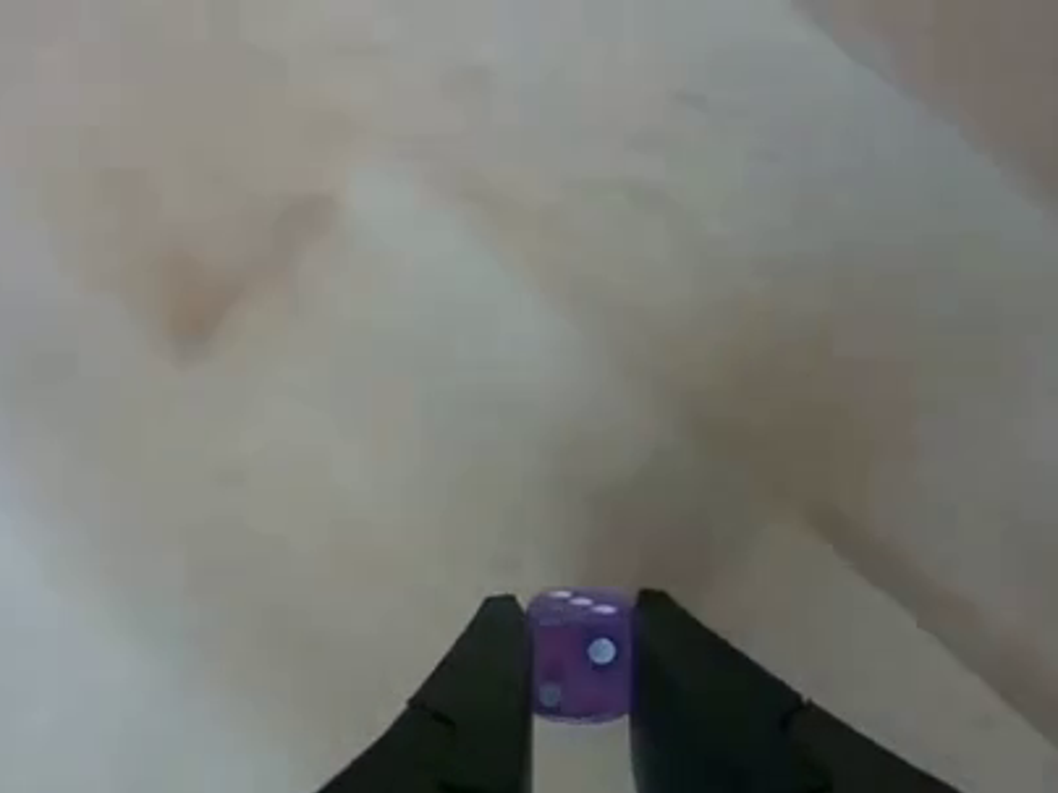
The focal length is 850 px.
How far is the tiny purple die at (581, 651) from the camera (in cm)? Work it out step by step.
Real size ≈ 1.5 cm
Edge pixels: (581, 590), (581, 721)
Apparent size = 721 - 590 = 131 px
Distance = focal length × real size / apparent size = 850 × 1.5 / 131 = 9.7 cm
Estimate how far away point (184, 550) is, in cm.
13.3
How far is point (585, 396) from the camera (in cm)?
11.4
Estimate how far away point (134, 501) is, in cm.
13.4
